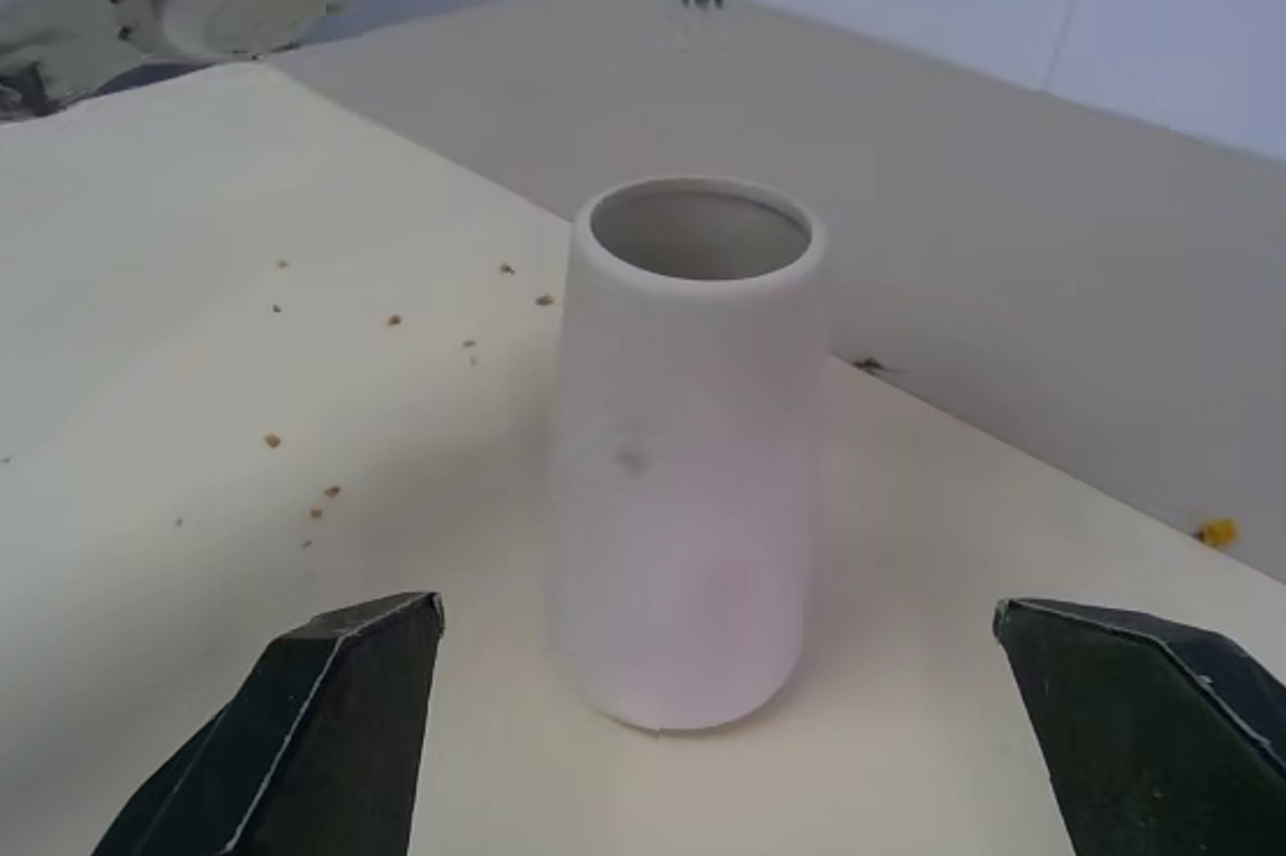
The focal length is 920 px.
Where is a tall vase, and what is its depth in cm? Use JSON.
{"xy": [697, 325], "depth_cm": 18.5}
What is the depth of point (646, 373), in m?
0.195
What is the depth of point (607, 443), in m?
0.210
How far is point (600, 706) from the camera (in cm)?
26.9
